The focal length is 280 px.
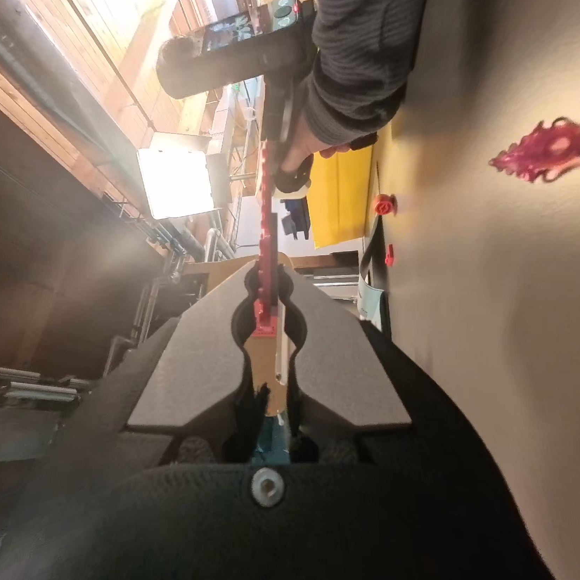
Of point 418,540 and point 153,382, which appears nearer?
point 418,540

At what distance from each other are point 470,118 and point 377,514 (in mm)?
132

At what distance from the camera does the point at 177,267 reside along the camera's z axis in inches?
129.72

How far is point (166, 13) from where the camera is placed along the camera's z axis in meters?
4.04

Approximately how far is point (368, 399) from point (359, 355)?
0.01m

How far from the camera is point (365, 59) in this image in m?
0.17

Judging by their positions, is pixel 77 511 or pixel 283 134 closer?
pixel 77 511

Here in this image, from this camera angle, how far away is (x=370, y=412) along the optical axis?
0.07 metres

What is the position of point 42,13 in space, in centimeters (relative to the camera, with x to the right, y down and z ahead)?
(-230.2, -255.8, 252.5)

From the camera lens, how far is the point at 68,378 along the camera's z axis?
226.9 centimetres

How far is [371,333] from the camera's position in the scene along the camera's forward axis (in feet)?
0.30

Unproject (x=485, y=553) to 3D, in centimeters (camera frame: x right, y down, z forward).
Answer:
(2.9, 4.0, 4.4)

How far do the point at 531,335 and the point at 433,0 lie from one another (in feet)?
0.58

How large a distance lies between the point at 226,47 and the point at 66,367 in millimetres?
3084

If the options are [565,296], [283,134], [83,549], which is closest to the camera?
[83,549]

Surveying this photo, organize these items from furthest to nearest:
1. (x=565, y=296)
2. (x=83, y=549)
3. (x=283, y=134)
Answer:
(x=283, y=134), (x=565, y=296), (x=83, y=549)

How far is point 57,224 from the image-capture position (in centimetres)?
235.7

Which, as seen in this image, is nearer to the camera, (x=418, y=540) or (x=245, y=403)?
(x=418, y=540)

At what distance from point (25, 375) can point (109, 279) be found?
3.921 feet

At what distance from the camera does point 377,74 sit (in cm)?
17.3

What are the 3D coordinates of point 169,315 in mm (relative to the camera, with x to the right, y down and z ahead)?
(-1620, 353, 3686)

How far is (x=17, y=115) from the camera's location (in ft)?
7.92

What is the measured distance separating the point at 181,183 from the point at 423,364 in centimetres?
97.7
